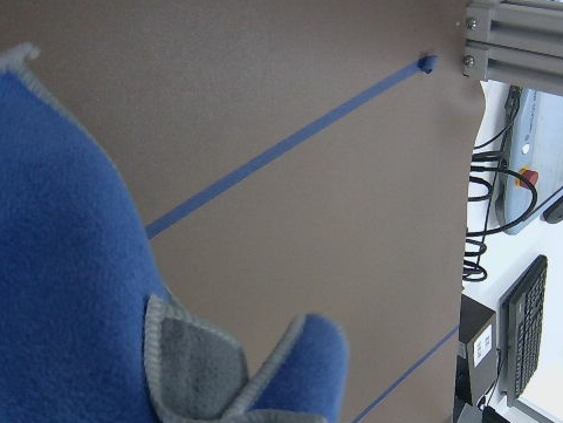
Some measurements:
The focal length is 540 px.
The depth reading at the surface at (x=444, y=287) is 0.655 m.
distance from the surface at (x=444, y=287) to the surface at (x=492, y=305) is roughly 0.465 m
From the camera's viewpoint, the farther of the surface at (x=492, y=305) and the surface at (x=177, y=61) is the surface at (x=492, y=305).
